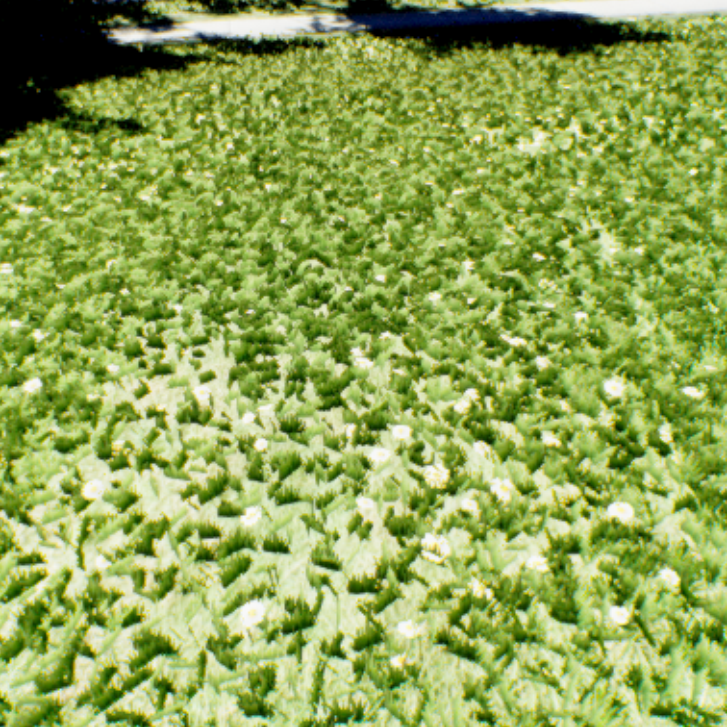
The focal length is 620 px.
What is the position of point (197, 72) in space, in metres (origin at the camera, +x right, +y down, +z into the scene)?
(-2.34, -4.09, 8.07)

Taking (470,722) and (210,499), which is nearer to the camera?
(470,722)

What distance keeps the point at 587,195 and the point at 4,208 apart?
432 centimetres

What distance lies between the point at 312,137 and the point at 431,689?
15.8 feet

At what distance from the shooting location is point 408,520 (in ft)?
7.12

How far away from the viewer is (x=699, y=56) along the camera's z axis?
8445 mm

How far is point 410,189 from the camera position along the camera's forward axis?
449 cm

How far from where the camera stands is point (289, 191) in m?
4.48

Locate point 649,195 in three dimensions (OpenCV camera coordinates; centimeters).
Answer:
(200, -122, 453)

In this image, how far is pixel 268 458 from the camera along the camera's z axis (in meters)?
2.49

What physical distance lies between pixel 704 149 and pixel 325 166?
130 inches

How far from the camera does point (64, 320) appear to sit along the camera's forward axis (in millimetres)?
3110

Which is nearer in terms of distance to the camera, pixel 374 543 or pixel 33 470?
pixel 374 543

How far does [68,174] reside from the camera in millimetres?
4944

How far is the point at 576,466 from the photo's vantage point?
252 cm

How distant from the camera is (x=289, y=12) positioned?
1117cm

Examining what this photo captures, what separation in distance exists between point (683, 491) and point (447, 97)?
5572 millimetres

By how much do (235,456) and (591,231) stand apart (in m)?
2.78

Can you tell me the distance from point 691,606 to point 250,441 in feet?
5.06

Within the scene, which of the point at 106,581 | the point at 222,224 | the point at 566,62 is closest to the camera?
the point at 106,581

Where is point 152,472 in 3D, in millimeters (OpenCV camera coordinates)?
(-850, 426, 2429)

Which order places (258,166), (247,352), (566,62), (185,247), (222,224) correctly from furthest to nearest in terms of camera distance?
(566,62) → (258,166) → (222,224) → (185,247) → (247,352)

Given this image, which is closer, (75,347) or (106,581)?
(106,581)
